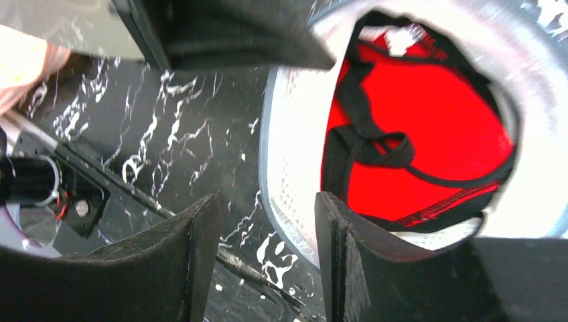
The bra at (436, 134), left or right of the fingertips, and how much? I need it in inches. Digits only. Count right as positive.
+4.2
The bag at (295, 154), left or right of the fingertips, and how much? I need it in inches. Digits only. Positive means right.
+0.6
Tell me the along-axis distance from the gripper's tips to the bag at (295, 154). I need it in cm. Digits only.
3.0
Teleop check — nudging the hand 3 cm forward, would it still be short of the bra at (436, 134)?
yes
